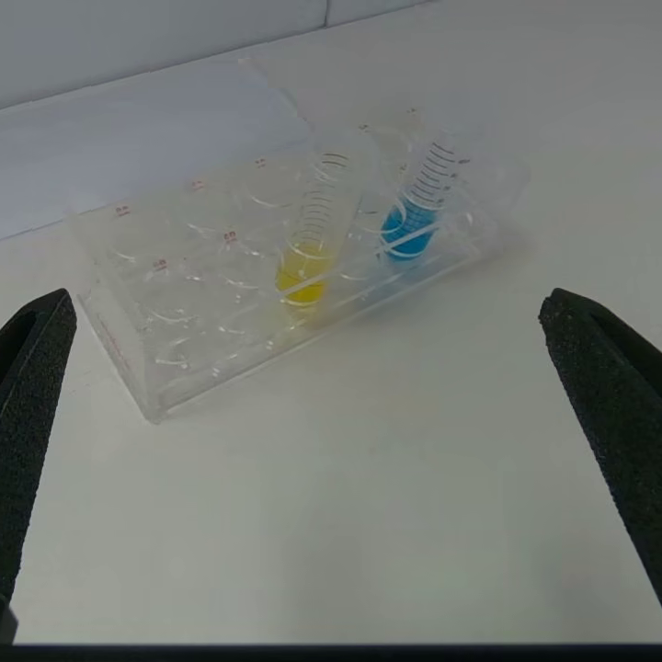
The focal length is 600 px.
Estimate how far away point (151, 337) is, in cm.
30.3
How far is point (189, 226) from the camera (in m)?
0.28
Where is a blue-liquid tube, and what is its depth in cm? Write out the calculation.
Position in the image: (433, 168)
Endpoints: (402, 185), (444, 205)
Apparent size = sqrt((444 - 402)**2 + (205 - 185)**2) = 47 px
Actual size ~ 2.3 cm
Depth = focal length * actual size / apparent size = 600 * 2.3 / 47 = 29.4 cm
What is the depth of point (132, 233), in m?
0.27
